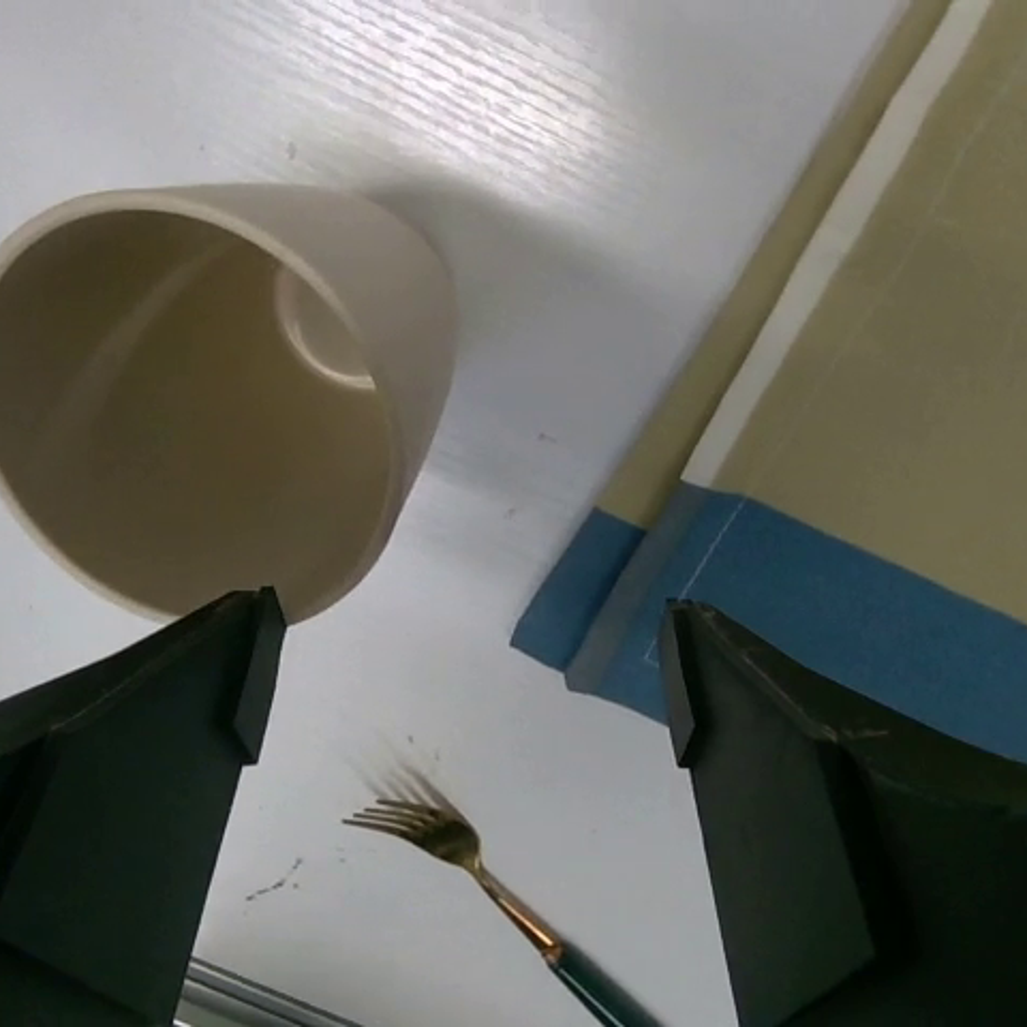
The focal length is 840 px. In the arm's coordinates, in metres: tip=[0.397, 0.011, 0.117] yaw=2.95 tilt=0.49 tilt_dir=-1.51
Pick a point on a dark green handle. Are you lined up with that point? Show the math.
Dark green handle: pixel (595, 989)
Going straight down, the gripper lands at: (524, 441)
Offset right in the picture ≈ 0.033 m
Offset up in the picture ≈ -0.231 m
Picture right, in the arm's axes = (cos(yaw), sin(yaw)) = (cos(2.95), sin(2.95)) = (-0.982, 0.190)
Picture up, in the arm's axes = (-sin(yaw), cos(yaw)) = (-0.190, -0.982)
Move = offset right × picture right + offset up × picture up = 0.033 × (-0.982, 0.190) + (-0.231) × (-0.190, -0.982) = (0.011, 0.233) m
Target = tip + move = (0.397, 0.011) + (0.011, 0.233) = (0.408, 0.244) m
Length of the move = √(0.011² + 0.233²) = 0.233 m
Lined up (within 0.02 m)? 0.233 ≥ 0.02, so no
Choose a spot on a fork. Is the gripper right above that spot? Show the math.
Fork: pixel (416, 814)
Going straight down, the gripper lands at: (524, 441)
Offset right in the picture ≈ -0.038 m
Offset up in the picture ≈ -0.149 m
Picture right, in the arm's axes = (cos(yaw), sin(yaw)) = (cos(2.95), sin(2.95)) = (-0.982, 0.190)
Picture up, in the arm's axes = (-sin(yaw), cos(yaw)) = (-0.190, -0.982)
Move = offset right × picture right + offset up × picture up = -0.038 × (-0.982, 0.190) + (-0.149) × (-0.190, -0.982) = (0.066, 0.139) m
Target = tip + move = (0.397, 0.011) + (0.066, 0.139) = (0.463, 0.150) m
Length of the move = √(0.066² + 0.139²) = 0.154 m
Lined up (within 0.02 m)? 0.154 ≥ 0.02, so no
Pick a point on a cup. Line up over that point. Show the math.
Cup: pixel (206, 369)
Going straight down, the gripper lands at: (524, 441)
Offset right in the picture ≈ -0.077 m
Offset up in the picture ≈ 0.026 m
Picture right, in the arm's axes = (cos(yaw), sin(yaw)) = (cos(2.95), sin(2.95)) = (-0.982, 0.190)
Picture up, in the arm's axes = (-sin(yaw), cos(yaw)) = (-0.190, -0.982)
Move = offset right × picture right + offset up × picture up = -0.077 × (-0.982, 0.190) + 0.026 × (-0.190, -0.982) = (0.071, -0.040) m
Target = tip + move = (0.397, 0.011) + (0.071, -0.040) = (0.468, -0.029) m
Length of the move = √(0.071² + (-0.040)²) = 0.081 m
Lined up already (within 0.02 m)? 0.081 ≥ 0.02, so no
